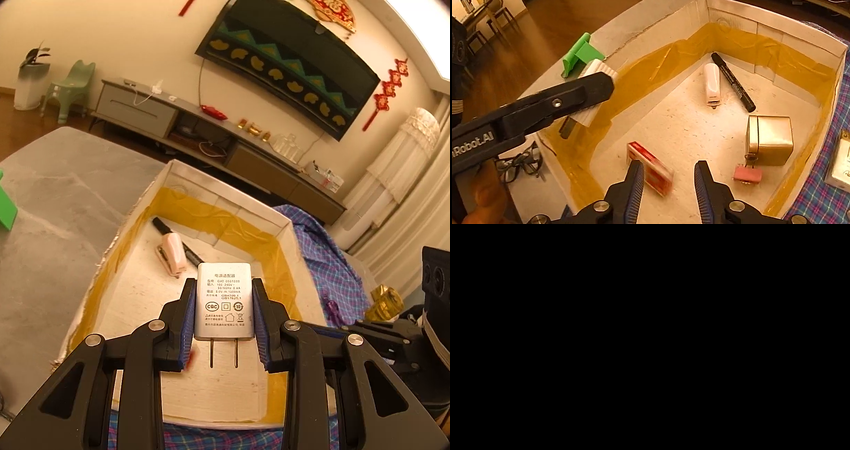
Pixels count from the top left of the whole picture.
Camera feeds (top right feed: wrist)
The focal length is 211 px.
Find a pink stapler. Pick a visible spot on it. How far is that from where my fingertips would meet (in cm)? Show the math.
Where the fingertips would meet: at (669, 170), depth ≈ 12.9 cm
Pink stapler: at (712, 83), depth ≈ 28.8 cm
Forward = object depth - fingertip depth = 28.8 - 12.9 = 15.9 cm
Right of the fingertips ≈ 6.0 cm
Down from the fingertips ≈ -7.6 cm
Total distance = sqrt(forward^2 + right^2 + down^2) = sqrt(15.9^2 + 6.0^2 + (-7.6)^2) = 18.6 cm
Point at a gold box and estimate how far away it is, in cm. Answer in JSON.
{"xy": [769, 140], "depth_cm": 20.5}
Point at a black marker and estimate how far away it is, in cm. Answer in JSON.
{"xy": [733, 82], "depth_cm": 30.8}
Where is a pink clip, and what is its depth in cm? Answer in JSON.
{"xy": [749, 174], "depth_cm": 21.4}
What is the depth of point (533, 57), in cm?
166.3
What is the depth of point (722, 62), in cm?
33.9
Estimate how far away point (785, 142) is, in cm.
19.8
